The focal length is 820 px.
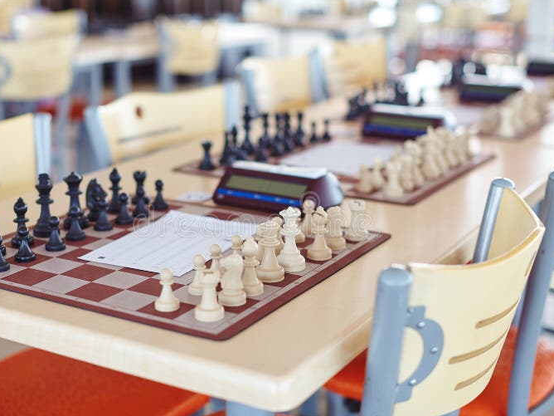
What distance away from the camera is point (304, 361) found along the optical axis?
38.4 inches

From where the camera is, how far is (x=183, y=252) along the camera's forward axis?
4.43ft

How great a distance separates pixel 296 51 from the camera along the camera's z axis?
7214 mm

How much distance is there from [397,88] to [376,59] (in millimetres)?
1099

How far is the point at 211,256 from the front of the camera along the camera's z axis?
117 centimetres

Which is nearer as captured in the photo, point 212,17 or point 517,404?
point 517,404

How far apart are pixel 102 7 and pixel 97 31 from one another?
134 inches

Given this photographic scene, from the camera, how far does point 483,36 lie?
10.7 metres

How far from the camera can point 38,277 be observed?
4.03 ft

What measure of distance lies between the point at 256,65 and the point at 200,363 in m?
2.25

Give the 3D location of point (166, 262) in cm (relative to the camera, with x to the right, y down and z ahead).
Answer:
(-18, 9, 130)

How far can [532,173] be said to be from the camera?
6.45 feet

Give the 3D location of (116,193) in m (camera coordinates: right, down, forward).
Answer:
(-0.31, -0.03, 1.57)

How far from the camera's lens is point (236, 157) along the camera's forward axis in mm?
1968

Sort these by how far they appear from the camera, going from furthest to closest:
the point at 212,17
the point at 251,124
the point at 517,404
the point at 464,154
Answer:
1. the point at 212,17
2. the point at 251,124
3. the point at 464,154
4. the point at 517,404

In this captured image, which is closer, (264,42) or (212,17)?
(264,42)

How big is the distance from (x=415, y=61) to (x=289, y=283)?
21.4ft

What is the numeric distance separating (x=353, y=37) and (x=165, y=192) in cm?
562

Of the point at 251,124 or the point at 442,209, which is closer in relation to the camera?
the point at 442,209

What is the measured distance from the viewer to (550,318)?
3.06 metres

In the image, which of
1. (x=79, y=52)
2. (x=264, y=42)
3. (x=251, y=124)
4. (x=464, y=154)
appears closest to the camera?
(x=464, y=154)

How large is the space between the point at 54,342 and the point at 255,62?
2178 mm

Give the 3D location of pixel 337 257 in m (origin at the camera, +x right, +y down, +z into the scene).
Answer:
(0.10, 0.08, 1.34)
